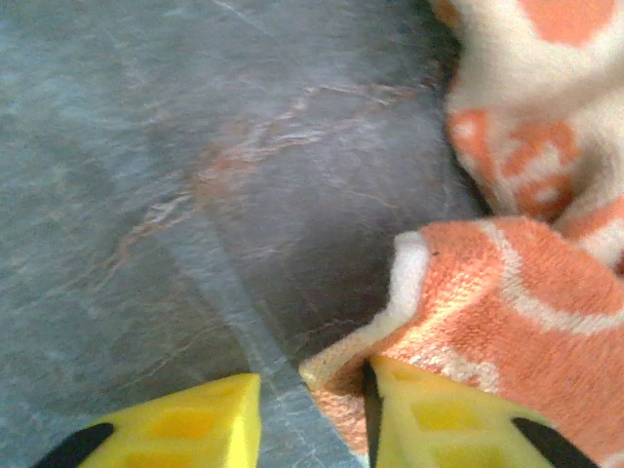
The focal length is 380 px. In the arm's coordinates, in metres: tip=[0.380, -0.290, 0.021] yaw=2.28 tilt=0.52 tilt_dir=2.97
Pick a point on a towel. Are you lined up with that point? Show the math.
Towel: pixel (505, 302)
Going straight down, the gripper lands at: (312, 376)
Gap right in the image ~ 0.039 m
Gap up in the image ~ 0.019 m
Image right, in the arm's axes = (cos(yaw), sin(yaw)) = (cos(2.28), sin(2.28)) = (-0.651, 0.759)
Image up, in the arm's axes = (-sin(yaw), cos(yaw)) = (-0.759, -0.651)
Move = gap right * image right + gap up * image up = 0.039 * (-0.651, 0.759) + 0.019 * (-0.759, -0.651) = (-0.040, 0.017) m
Goal = tip + move = (0.380, -0.290) + (-0.040, 0.017) = (0.340, -0.273) m
Distance to move = sqrt((-0.040)**2 + 0.017**2) = 0.043 m
Lined up (within 0.02 m)? 0.043 >= 0.02, so no
